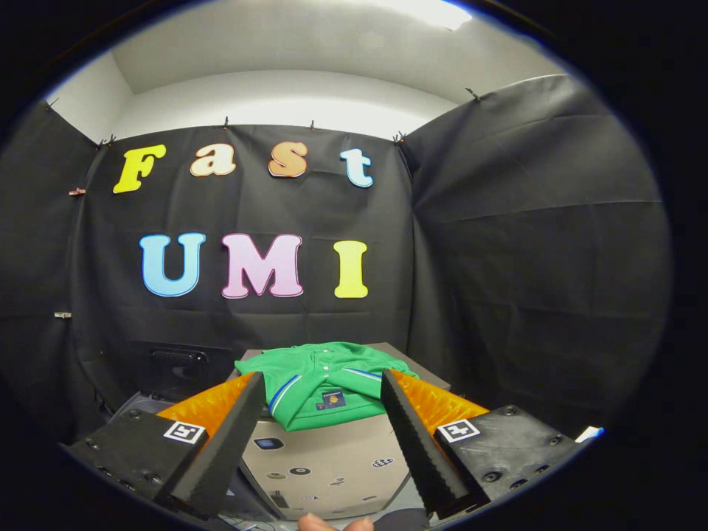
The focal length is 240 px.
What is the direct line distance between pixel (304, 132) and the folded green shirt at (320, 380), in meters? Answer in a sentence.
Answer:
As the crow flies, pixel (304, 132) to the folded green shirt at (320, 380) is 1.373 m.
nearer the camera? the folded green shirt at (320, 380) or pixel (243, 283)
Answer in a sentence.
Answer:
Looking at the folded green shirt at (320, 380) and pixel (243, 283), the camera sits closer to the folded green shirt at (320, 380).
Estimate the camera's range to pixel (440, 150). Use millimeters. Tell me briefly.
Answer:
Measured from the camera, pixel (440, 150) is 986 mm away.
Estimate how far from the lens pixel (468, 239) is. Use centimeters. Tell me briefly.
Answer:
Pixel (468, 239) sits 85.6 cm from the camera.
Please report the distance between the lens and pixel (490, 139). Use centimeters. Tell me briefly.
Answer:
Looking through the camera, pixel (490, 139) is about 69.8 cm away.
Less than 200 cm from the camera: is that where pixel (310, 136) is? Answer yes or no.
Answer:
yes
